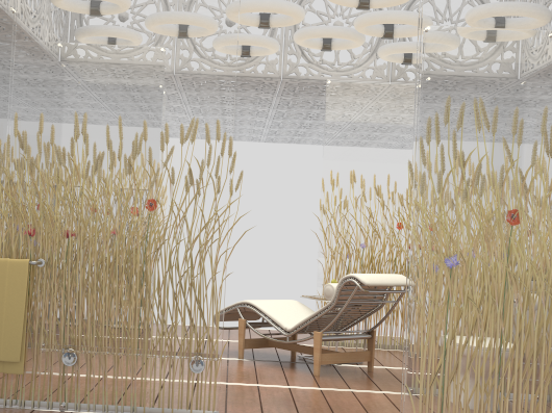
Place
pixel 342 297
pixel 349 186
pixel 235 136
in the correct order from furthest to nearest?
pixel 235 136 → pixel 349 186 → pixel 342 297

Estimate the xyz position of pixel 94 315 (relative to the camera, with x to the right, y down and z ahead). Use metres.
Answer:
(-1.04, 0.63, 5.23)

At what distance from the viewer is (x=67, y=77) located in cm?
525

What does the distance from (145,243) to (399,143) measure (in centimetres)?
440

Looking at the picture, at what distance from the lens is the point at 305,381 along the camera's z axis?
6.86 m

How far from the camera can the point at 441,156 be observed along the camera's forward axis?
13.4 feet

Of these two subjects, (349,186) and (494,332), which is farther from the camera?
(349,186)

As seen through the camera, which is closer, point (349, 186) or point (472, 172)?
point (472, 172)

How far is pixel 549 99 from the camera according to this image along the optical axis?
4105 millimetres

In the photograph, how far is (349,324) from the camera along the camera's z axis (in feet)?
25.2

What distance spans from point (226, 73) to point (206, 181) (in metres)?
0.63

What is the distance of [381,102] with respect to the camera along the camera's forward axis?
29.9 feet

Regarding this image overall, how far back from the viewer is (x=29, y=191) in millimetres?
5225

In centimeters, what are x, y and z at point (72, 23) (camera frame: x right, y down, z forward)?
(-118, -106, 526)

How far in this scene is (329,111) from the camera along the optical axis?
9094 mm

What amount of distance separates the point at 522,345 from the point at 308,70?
673 cm

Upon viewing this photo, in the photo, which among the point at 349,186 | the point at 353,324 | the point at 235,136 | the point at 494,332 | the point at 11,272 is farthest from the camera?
the point at 235,136

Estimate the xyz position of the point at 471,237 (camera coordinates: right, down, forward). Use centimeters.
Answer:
(84, 14, 408)

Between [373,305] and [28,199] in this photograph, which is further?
[373,305]

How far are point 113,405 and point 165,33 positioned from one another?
215cm

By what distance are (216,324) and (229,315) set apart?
297 centimetres

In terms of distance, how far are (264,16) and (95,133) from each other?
371cm

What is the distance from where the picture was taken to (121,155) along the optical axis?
17.2ft
